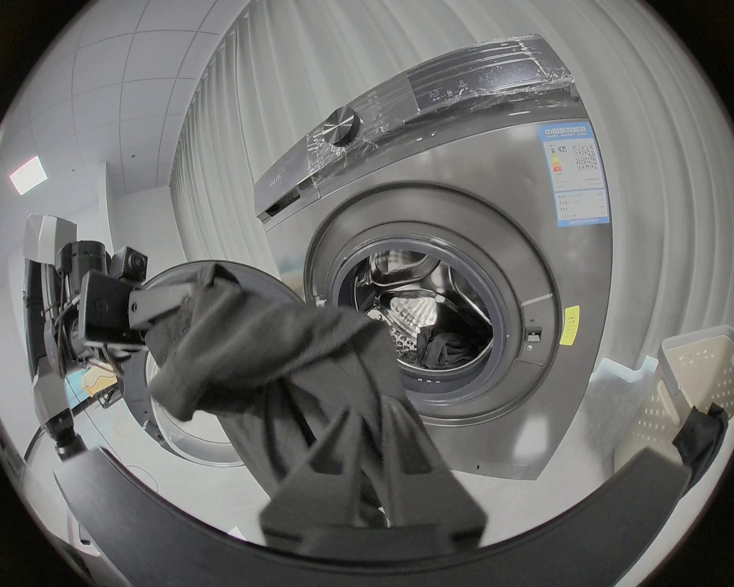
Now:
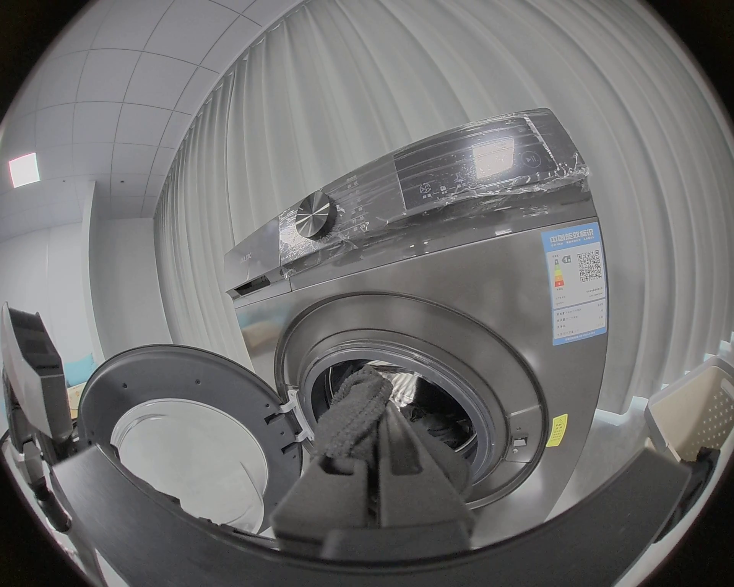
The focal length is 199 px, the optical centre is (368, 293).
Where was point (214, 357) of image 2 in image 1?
[249, 268]
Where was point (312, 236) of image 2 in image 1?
[338, 142]
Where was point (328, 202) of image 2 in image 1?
[352, 114]
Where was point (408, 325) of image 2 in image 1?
[426, 213]
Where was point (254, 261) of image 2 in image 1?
[284, 181]
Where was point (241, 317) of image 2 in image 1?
[272, 238]
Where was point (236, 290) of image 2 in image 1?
[267, 212]
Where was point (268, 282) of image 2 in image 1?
[298, 196]
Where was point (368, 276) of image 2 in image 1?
[389, 170]
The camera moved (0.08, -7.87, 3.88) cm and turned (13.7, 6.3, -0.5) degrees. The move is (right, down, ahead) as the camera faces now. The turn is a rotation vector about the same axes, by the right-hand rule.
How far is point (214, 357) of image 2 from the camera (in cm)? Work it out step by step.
Same point in image 1: (249, 268)
Lens distortion: too large to triangulate
Estimated depth ≈ 27.8 cm
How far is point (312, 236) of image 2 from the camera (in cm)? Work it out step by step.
Same point in image 1: (338, 142)
Lens distortion: too large to triangulate
Estimated depth ≈ 22.8 cm
